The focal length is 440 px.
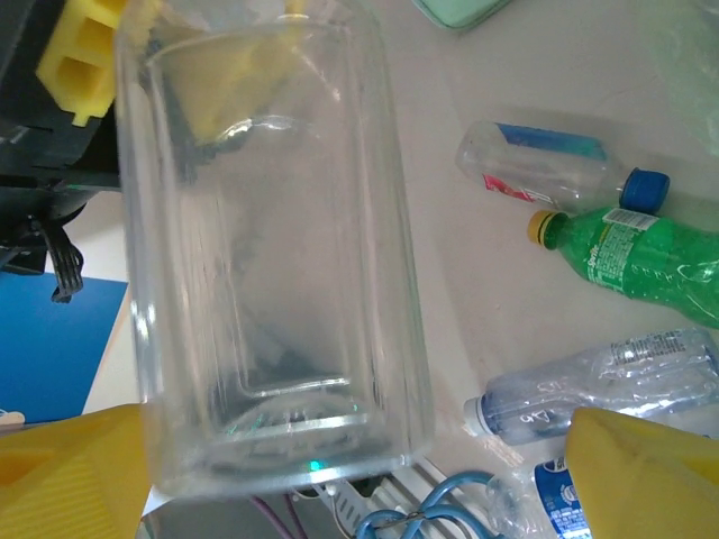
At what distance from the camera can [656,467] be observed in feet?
0.224

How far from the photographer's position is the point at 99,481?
0.074m

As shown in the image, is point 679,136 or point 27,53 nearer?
point 27,53

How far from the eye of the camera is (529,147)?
0.360m

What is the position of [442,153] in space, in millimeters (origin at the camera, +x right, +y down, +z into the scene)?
(91, -124, 472)

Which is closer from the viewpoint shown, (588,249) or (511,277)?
(588,249)

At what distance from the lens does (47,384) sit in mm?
605

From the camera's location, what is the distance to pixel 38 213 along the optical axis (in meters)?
0.164

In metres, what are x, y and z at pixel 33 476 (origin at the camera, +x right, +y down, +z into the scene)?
(-0.047, 0.030, 0.063)

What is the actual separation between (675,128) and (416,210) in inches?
9.30

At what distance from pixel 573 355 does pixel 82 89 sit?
0.336 meters

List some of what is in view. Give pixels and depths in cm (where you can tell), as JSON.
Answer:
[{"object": "green bottle", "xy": [640, 253], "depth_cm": 28.8}, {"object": "crushed clear bottle", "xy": [607, 387]}, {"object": "blue-capped clear bottle", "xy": [545, 168]}, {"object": "blue carabiner", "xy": [442, 490], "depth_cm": 39.9}]

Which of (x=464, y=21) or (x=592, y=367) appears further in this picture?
(x=464, y=21)

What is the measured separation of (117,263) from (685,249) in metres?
0.620

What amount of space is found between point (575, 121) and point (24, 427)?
30.73 inches

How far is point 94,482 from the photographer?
7.3 centimetres

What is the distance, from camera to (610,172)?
12.92 inches

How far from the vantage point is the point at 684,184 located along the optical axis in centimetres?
32.9
